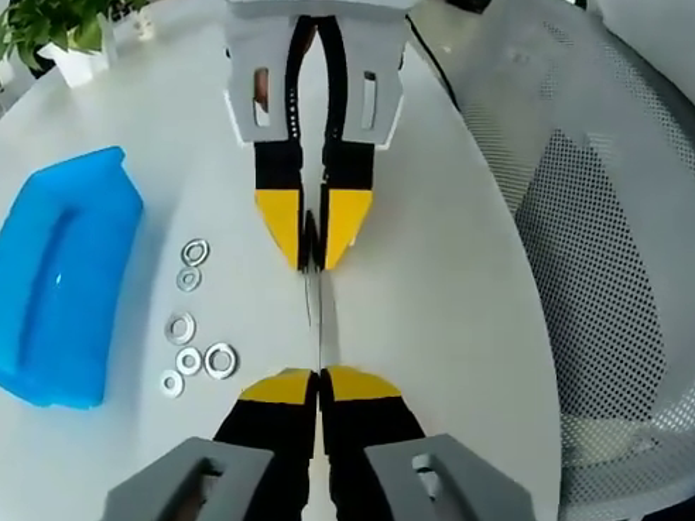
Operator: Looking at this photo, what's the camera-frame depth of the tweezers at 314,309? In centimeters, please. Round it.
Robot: Its depth is about 15 cm.
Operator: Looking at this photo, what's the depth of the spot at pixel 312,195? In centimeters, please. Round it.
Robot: Its depth is about 19 cm.
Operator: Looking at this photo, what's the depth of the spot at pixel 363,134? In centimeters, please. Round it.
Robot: Its depth is about 12 cm.
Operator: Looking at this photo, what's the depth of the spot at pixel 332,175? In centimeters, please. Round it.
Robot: Its depth is about 13 cm.
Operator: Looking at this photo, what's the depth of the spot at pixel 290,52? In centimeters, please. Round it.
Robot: Its depth is about 10 cm.
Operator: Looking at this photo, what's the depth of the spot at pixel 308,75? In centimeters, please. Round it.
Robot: Its depth is about 28 cm.
